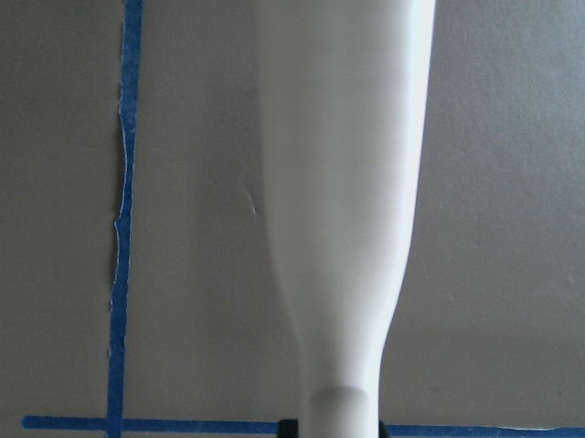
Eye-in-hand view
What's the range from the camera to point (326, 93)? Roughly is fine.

13 cm

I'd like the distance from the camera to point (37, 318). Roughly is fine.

27 cm

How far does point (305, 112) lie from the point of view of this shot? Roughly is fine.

13 cm

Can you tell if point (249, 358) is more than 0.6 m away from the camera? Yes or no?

no

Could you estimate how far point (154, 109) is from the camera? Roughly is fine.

25 cm

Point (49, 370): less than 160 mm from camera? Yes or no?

no

